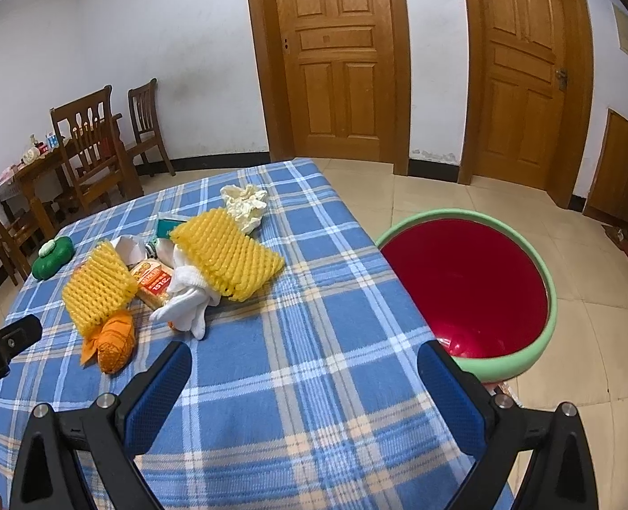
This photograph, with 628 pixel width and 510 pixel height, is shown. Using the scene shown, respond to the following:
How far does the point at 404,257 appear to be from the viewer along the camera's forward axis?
382 mm

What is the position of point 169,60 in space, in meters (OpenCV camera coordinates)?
(-1.127, -1.580, 1.550)

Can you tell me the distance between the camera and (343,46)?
146.0cm

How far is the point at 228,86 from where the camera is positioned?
1656 mm

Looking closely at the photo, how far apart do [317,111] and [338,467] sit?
2085 millimetres

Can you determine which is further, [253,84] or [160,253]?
[253,84]

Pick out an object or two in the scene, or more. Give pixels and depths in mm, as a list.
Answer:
- pale crumpled wrapper (247, 205): 298 mm
- tablecloth (325, 383): 164 mm
- white cloth (189, 298): 186 mm
- snack packet (155, 283): 223 mm

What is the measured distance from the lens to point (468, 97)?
127.2cm

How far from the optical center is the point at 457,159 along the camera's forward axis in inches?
61.31

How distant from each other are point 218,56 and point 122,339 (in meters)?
2.073

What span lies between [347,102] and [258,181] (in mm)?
1656

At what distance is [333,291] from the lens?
0.228 metres

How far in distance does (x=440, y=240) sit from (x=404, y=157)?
58.71 inches

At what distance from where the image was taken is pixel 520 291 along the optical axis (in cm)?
29.2

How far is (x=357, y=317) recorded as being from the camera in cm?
20.4

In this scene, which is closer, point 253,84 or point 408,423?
point 408,423

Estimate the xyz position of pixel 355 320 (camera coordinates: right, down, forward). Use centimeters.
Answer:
(3.2, 5.0, 20.2)

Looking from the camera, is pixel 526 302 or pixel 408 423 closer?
pixel 408 423
